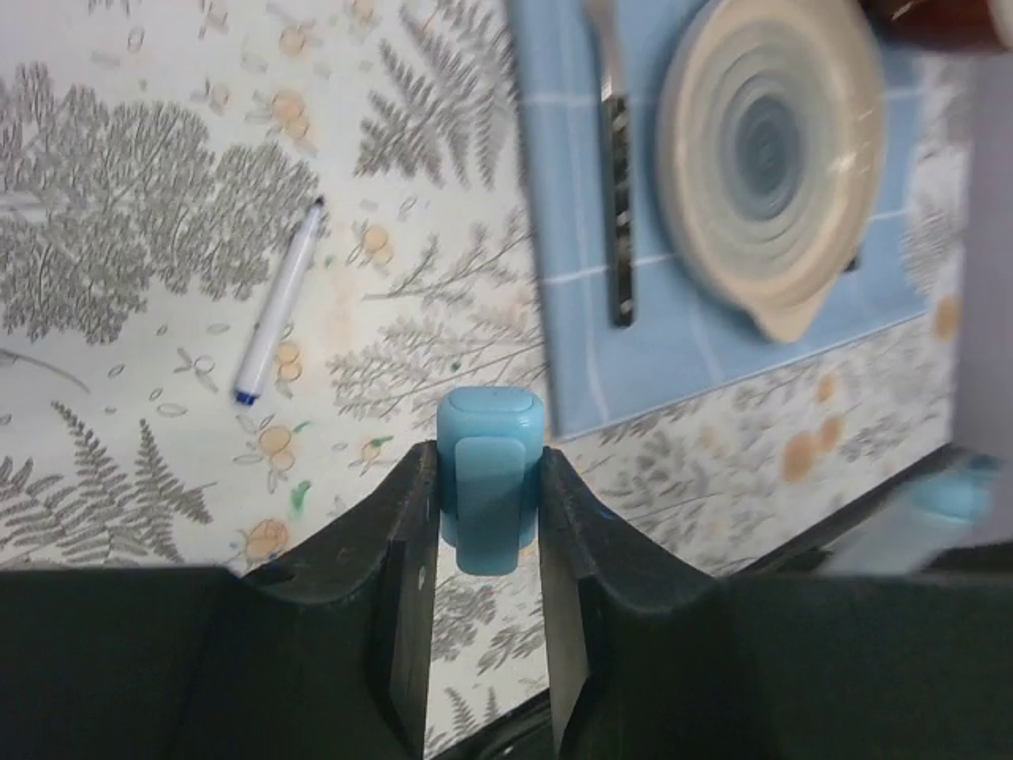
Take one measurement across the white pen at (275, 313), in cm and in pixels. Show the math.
True span ~ 8.7 cm
Edges: (242, 402), (319, 196)
Span in pixels = sqrt((319 - 242)**2 + (402 - 196)**2) = 220 px
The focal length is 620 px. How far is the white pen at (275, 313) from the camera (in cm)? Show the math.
Depth = focal length * true span / span in pixels = 620 * 8.7 / 220 = 24.5 cm
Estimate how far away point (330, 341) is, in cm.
26.2
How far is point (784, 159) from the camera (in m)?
0.373
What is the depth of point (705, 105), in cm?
33.1
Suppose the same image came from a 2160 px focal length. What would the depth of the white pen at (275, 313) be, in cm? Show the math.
Depth = focal length * true span / span in pixels = 2160 * 8.7 / 220 = 85.4 cm
